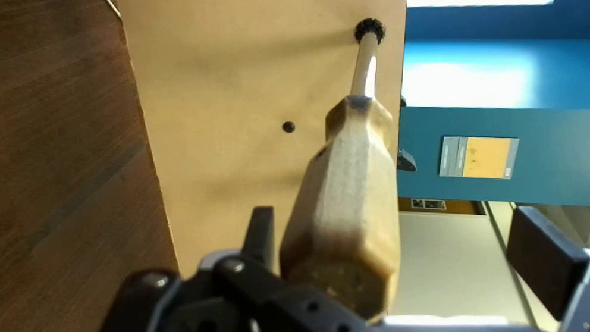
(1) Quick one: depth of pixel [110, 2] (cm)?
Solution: 146 centimeters.
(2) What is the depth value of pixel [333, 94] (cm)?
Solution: 47 centimeters.
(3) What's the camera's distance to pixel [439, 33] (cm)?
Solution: 369 centimeters.
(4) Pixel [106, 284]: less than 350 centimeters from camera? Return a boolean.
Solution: True
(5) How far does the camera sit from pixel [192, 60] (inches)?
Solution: 19 inches.
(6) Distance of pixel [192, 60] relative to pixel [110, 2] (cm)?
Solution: 118 centimeters.
